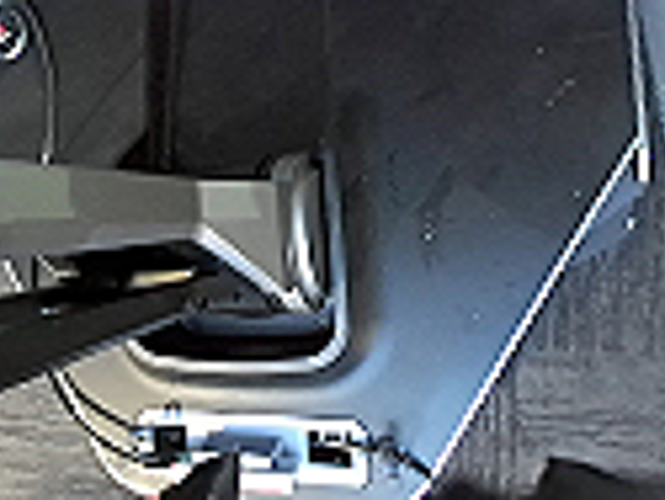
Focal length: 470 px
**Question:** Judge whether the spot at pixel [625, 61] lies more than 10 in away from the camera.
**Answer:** Yes

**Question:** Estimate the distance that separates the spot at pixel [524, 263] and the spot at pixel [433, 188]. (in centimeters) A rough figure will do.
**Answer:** 9 cm

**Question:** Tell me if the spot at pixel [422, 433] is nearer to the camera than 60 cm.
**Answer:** Yes

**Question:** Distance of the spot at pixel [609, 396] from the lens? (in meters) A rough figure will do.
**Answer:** 0.63 m

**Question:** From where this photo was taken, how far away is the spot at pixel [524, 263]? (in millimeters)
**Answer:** 362 mm

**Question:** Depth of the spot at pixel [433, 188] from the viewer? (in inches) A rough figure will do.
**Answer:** 15 in

